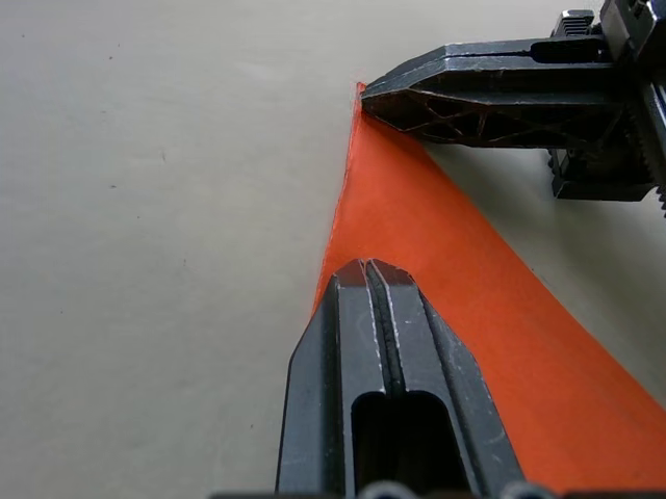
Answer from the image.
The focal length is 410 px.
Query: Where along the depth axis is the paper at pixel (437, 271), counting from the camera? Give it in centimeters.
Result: 11.1
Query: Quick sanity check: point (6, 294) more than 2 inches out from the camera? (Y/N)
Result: Y
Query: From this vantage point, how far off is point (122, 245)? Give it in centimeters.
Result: 9.6
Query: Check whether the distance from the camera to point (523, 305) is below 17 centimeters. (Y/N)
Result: Y
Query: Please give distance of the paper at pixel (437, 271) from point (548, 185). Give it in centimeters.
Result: 7.7
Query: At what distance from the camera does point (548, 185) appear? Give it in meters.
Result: 0.156
